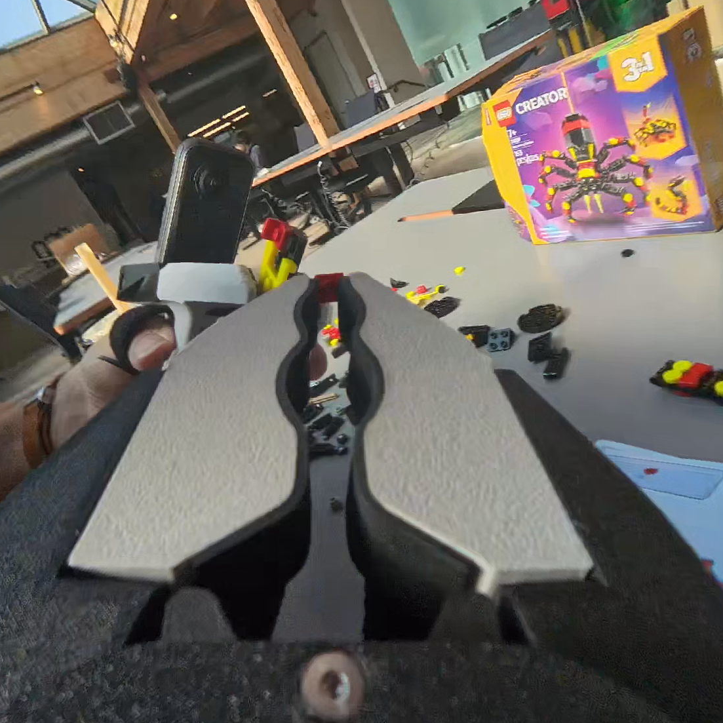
**Question:** Determine the distance from pixel x=433, y=278 to pixel x=299, y=471. Report lengths in inches.
**Answer:** About 19.7 inches.

**Question:** Which is the far one, pixel x=591, y=316 or pixel x=225, y=409?
**Answer:** Pixel x=591, y=316.

**Question:** What distance separates pixel x=265, y=402 from pixel x=591, y=316, in inches?
**Answer:** About 12.9 inches.

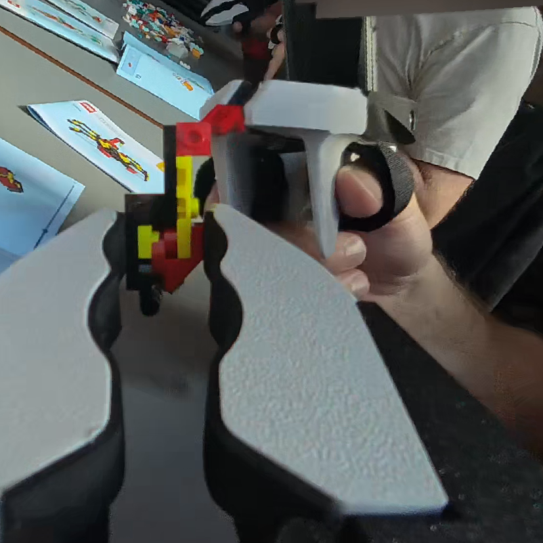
**Question:** Determine the distance from pixel x=67, y=197 to pixel x=520, y=56. Report lengths in inches.
**Answer:** About 27.0 inches.

**Question:** Which is the far one, pixel x=520, y=56 or pixel x=67, y=197?
**Answer:** Pixel x=520, y=56.

**Question:** What distance separates pixel x=85, y=257 from pixel x=320, y=73, in inches?
**Answer:** About 8.6 inches.

